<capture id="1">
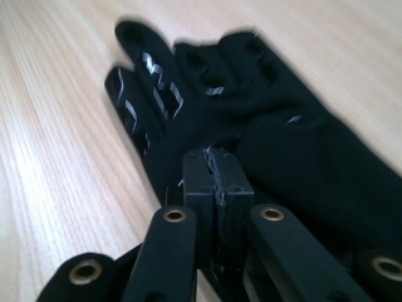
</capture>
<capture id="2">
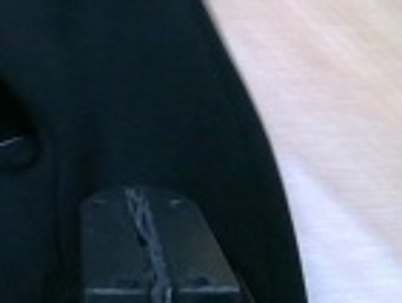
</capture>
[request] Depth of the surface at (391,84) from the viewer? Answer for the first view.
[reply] ~16.4 cm.
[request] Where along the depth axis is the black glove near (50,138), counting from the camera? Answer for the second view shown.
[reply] ~10.8 cm.
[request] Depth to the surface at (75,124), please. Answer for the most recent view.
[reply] ~11.0 cm.
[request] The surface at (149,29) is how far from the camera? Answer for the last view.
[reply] ~12.6 cm.
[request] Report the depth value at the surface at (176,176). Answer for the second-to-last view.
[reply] ~10.6 cm.
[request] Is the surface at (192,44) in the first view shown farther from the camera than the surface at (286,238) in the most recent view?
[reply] Yes.
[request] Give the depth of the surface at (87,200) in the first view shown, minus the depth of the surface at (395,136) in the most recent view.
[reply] -2.3 cm.
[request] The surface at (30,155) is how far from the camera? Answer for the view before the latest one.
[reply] ~13.0 cm.
